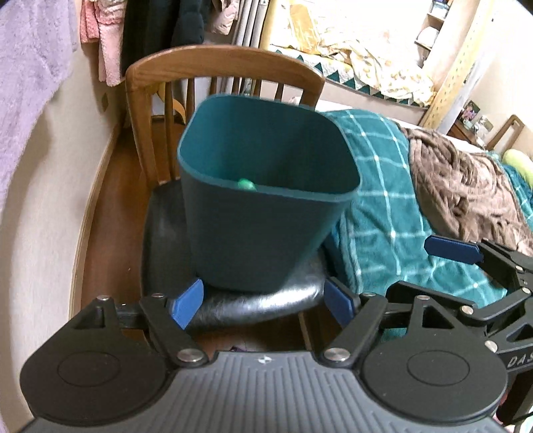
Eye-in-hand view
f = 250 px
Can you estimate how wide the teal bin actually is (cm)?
Approximately 18.3 cm.
